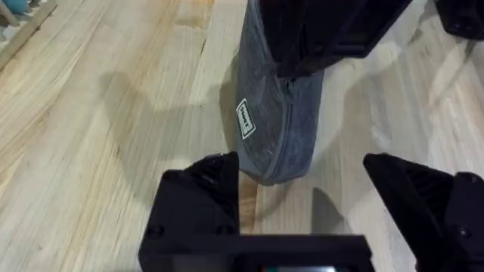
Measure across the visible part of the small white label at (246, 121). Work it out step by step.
Physical size ≈ 3.6 cm
Edge pixels: (242, 101), (249, 135)
Size in the image = √((249 - 242)² + (135 - 101)²) = 35 px
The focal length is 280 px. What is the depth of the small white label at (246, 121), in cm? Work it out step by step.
Distance = focal length · physical size / size in the image = 280 · 3.6 / 35 = 28.8 cm
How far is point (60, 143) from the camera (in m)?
0.273
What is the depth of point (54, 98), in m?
0.295
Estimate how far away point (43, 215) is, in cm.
24.1
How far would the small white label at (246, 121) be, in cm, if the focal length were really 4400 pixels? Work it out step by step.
Distance = focal length · physical size / size in the image = 4400 · 3.6 / 35 = 452.6 cm
